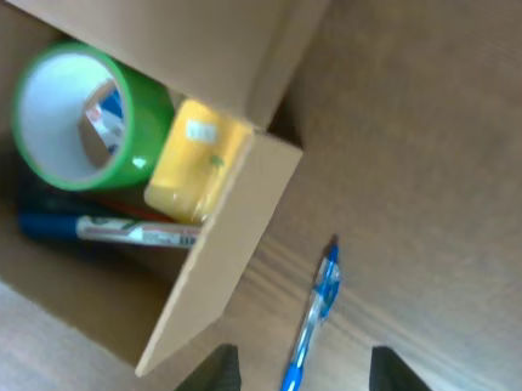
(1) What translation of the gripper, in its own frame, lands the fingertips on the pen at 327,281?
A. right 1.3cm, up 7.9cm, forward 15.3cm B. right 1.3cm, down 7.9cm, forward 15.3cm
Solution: B. right 1.3cm, down 7.9cm, forward 15.3cm
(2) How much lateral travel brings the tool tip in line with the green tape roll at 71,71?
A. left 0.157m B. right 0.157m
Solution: A. left 0.157m
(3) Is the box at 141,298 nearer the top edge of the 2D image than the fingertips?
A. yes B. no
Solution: A. yes
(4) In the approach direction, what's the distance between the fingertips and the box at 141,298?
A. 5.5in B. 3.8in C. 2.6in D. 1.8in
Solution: A. 5.5in
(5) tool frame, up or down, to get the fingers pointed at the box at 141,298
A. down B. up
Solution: A. down
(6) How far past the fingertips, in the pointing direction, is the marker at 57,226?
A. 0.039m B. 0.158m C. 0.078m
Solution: B. 0.158m
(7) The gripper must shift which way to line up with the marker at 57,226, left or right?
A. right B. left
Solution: B. left
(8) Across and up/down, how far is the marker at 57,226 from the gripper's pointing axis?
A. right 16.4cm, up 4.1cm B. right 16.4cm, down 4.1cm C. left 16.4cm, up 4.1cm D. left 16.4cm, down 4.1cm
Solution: D. left 16.4cm, down 4.1cm
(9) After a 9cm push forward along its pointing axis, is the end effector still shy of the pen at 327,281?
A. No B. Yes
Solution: B. Yes
